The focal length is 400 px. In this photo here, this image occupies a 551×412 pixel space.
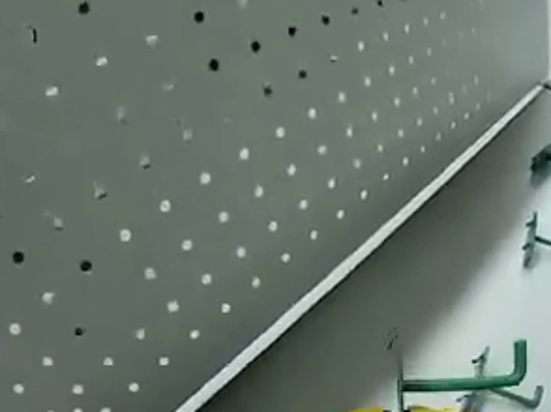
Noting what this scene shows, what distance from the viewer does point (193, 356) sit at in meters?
0.23

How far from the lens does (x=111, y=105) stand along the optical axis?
0.545 ft

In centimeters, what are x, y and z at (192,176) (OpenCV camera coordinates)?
(-4.4, -1.5, 20.3)

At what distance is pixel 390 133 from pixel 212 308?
0.18 meters

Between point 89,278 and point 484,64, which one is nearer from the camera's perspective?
point 89,278

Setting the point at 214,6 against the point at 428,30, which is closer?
the point at 214,6

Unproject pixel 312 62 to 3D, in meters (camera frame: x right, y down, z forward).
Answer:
(0.018, -0.084, 0.224)

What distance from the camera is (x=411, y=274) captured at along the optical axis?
274 millimetres

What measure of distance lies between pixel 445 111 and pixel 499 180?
0.08 meters

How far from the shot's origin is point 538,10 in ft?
1.29

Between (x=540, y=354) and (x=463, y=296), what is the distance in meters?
0.07

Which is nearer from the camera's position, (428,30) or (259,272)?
(259,272)

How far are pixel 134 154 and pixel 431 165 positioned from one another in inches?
10.10

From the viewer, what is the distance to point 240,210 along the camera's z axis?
227 millimetres

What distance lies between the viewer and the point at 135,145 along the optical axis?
17.9 cm

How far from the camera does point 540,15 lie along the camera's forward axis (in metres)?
0.40

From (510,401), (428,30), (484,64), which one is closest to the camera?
(510,401)

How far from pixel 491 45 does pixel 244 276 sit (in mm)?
331

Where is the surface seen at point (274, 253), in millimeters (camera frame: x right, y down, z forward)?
(-1, 30, 251)

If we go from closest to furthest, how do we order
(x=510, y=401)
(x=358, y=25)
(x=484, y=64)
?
(x=510, y=401), (x=358, y=25), (x=484, y=64)

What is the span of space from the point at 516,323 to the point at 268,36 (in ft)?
0.74

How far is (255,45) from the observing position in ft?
0.66

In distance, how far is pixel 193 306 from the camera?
22.4 centimetres
